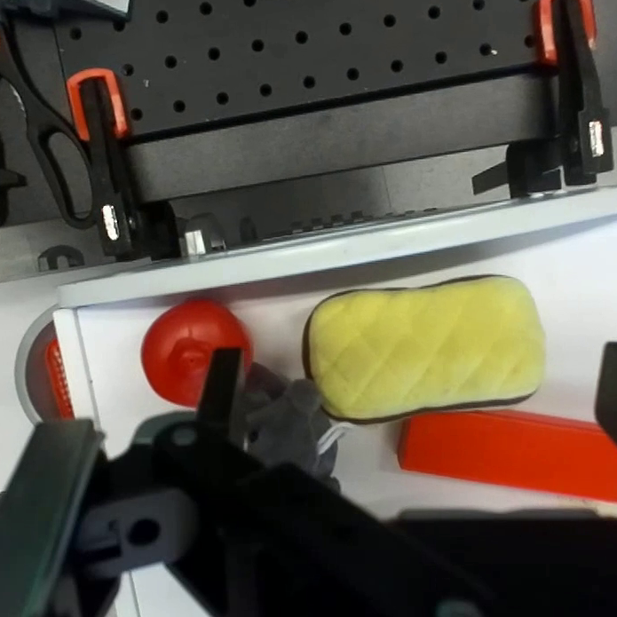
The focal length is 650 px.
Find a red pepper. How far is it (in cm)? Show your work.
Position in the image: (185, 341)
Edge pixels: (147, 380), (238, 320)
Apparent span = √((238 - 147)² + (380 - 320)²) = 109 px
Physical span ≈ 3.9 cm
Distance = focal length · physical span / apparent span = 650 · 3.9 / 109 = 23.3 cm
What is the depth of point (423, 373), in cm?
22.7
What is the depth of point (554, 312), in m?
0.271
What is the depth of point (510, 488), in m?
0.278
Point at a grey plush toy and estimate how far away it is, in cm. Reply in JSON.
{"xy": [287, 426], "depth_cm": 22.8}
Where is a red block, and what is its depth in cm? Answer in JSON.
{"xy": [511, 451], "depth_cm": 26.3}
